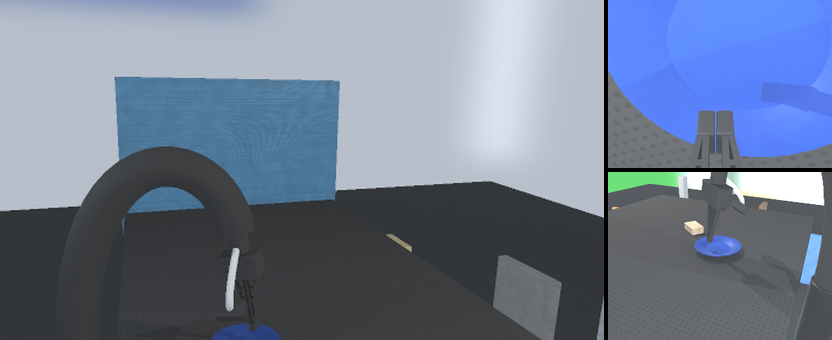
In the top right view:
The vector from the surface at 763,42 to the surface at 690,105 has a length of 0.06 meters.
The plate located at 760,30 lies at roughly 0.12 meters from the camera.
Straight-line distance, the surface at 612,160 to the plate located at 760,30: 0.18 meters.
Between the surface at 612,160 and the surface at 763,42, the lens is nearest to the surface at 763,42.
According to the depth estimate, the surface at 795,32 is 0.12 meters from the camera.
